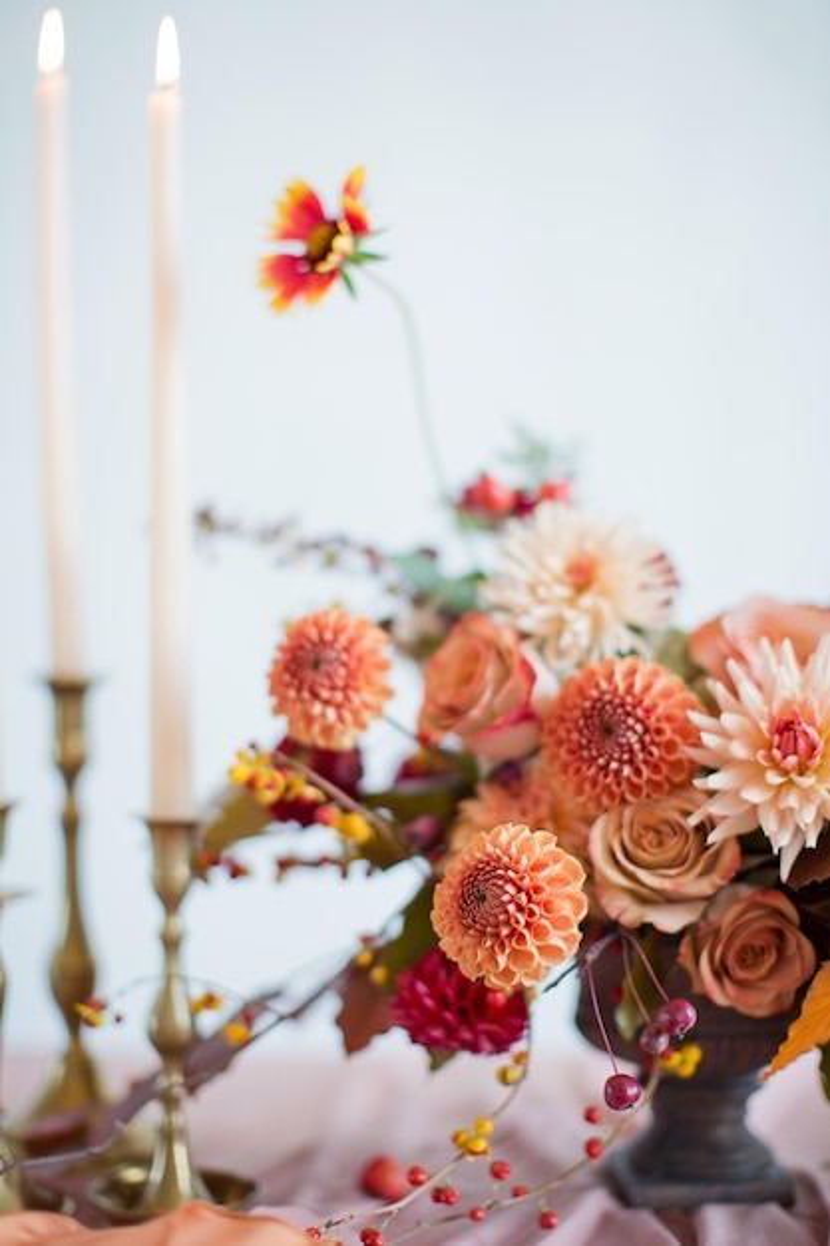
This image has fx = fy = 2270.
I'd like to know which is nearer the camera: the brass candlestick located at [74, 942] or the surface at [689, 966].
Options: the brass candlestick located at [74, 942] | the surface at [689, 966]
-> the surface at [689, 966]
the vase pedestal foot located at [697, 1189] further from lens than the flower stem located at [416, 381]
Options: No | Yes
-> No
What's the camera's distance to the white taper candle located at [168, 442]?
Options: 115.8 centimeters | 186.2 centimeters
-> 115.8 centimeters
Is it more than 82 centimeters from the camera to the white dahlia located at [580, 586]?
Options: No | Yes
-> Yes
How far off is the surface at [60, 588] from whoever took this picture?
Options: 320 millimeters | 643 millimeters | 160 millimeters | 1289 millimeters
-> 1289 millimeters
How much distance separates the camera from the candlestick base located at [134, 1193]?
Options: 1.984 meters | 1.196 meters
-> 1.196 meters
